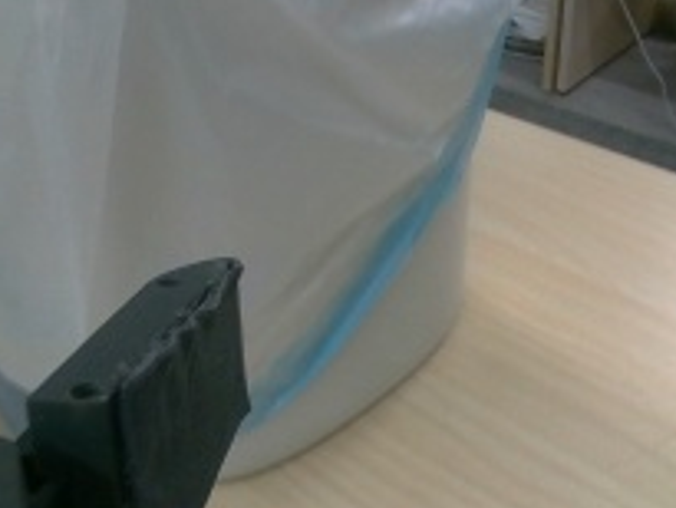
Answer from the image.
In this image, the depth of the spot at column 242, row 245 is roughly 0.21 m.
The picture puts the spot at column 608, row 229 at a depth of 0.39 m.
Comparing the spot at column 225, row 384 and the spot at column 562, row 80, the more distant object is the spot at column 562, row 80.
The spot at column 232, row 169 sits 0.19 m from the camera.
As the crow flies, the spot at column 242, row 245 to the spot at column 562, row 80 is 1.67 m.
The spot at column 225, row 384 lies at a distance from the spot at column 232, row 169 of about 0.11 m.
